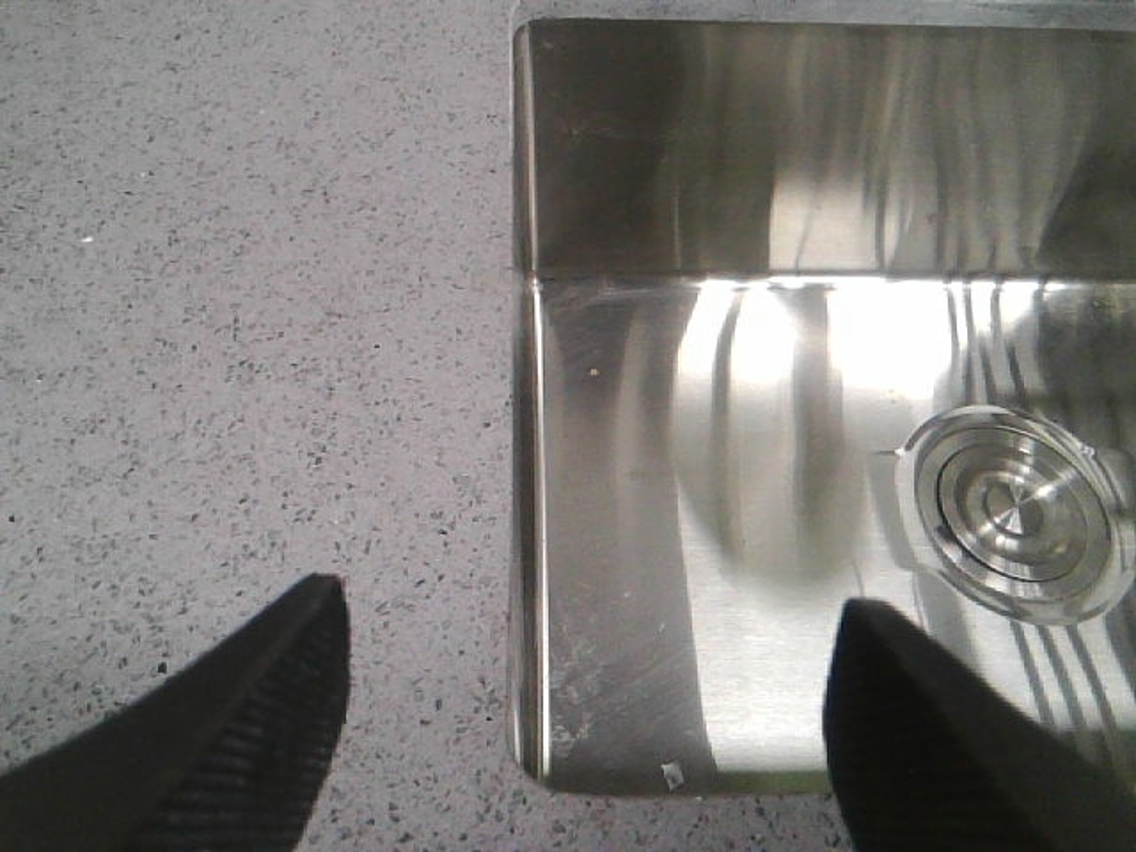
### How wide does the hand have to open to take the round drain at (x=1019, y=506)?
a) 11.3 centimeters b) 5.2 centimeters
a

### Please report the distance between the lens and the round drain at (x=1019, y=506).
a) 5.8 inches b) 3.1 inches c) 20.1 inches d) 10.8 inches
c

